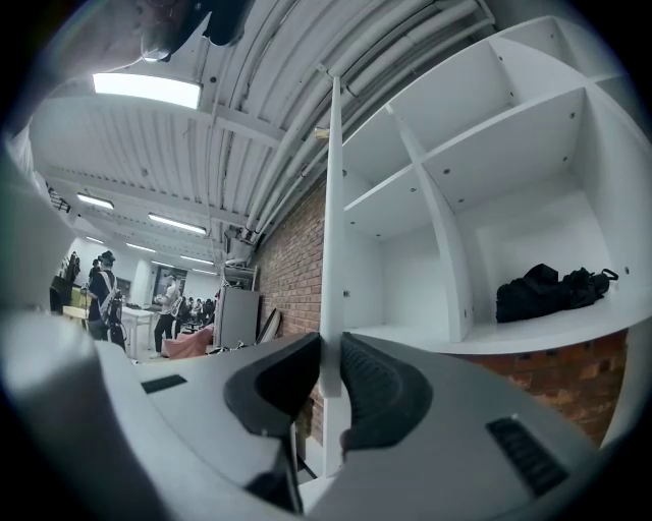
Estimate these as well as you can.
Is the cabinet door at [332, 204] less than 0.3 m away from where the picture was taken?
Yes
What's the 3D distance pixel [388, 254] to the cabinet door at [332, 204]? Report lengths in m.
0.47 m
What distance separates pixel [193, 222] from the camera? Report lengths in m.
2.56 m
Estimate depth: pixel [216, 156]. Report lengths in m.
1.42 m
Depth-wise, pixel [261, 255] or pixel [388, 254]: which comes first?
Pixel [388, 254]
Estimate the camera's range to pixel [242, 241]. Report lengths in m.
2.89 m
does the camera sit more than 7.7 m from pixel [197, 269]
No
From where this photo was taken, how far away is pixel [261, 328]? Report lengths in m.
1.95 m
